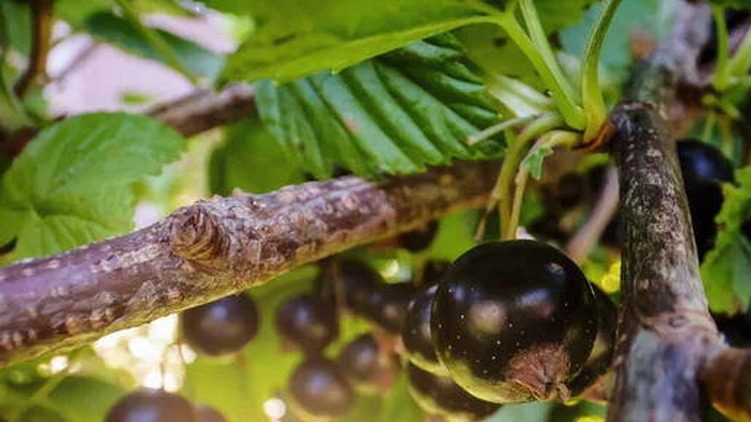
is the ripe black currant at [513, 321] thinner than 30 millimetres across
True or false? true
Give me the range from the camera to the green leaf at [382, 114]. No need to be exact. about 106 millimetres
